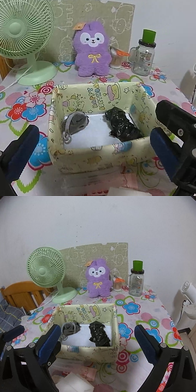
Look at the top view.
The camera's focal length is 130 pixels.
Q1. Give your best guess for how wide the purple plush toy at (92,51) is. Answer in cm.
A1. Close to 13.2 cm.

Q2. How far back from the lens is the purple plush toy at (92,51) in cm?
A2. 46.8 cm, roughly.

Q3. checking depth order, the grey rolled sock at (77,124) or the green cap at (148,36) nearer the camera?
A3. Going with the grey rolled sock.

